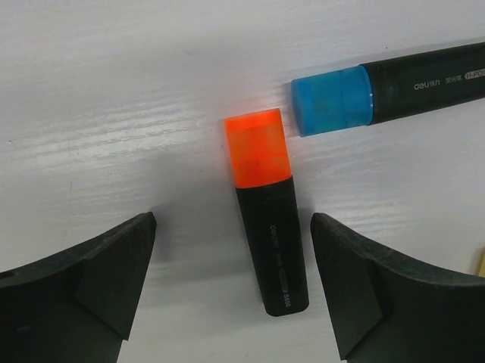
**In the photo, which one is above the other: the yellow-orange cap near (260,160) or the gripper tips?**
the yellow-orange cap near (260,160)

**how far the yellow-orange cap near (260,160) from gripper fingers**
roughly 36 mm

